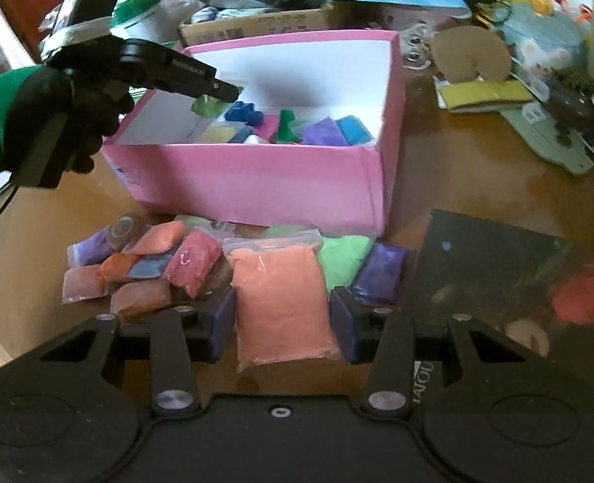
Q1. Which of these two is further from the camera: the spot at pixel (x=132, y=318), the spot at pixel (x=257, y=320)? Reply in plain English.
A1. Between the spot at pixel (x=132, y=318) and the spot at pixel (x=257, y=320), the greater distance from the camera belongs to the spot at pixel (x=132, y=318).

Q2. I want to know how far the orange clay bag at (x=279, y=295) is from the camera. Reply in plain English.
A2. The distance from the camera to the orange clay bag at (x=279, y=295) is 0.148 m.

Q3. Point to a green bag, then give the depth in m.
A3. (x=208, y=107), 0.312 m

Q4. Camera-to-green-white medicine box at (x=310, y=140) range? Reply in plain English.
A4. The camera can't see the green-white medicine box from here.

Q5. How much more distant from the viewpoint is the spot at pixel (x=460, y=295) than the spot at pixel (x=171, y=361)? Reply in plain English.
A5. Relative to the camera, the spot at pixel (x=460, y=295) is deeper than the spot at pixel (x=171, y=361) by 0.175 m.

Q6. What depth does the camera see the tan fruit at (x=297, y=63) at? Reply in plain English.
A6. I can't spot any tan fruit.

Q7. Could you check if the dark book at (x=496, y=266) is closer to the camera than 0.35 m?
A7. Yep.

